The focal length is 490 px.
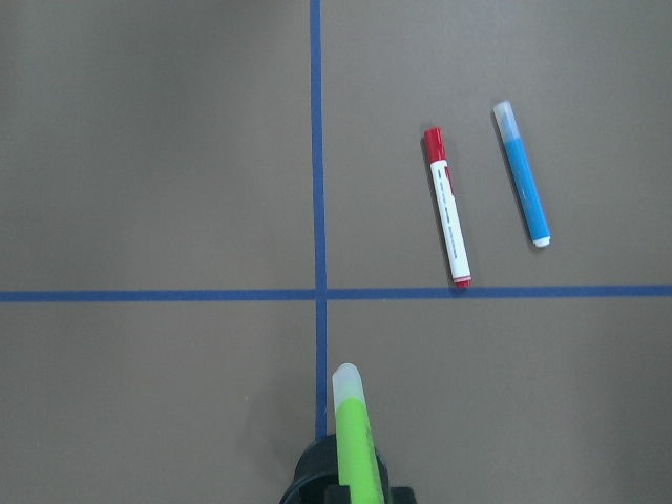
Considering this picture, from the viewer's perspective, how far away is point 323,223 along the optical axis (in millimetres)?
452

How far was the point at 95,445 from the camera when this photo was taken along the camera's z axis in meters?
0.444

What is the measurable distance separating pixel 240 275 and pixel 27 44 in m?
0.318

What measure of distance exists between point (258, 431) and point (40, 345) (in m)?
0.220

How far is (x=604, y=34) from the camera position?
1.491 ft

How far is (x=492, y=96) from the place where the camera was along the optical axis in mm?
455

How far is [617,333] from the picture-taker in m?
0.432

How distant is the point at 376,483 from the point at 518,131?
1.187ft

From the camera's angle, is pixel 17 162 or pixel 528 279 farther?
pixel 17 162

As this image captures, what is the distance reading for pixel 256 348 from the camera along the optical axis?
0.445 metres

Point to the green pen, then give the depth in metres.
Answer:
(353, 442), 0.199 metres

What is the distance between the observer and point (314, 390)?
43.9 centimetres

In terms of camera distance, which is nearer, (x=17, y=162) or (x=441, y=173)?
(x=441, y=173)

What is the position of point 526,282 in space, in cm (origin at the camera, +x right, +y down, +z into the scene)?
(17.2, 2.6, 43.9)

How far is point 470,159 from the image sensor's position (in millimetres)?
451

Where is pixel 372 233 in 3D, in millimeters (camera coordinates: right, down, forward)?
(33, -19, 449)

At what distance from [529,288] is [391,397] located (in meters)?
0.158

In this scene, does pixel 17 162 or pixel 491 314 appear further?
pixel 17 162
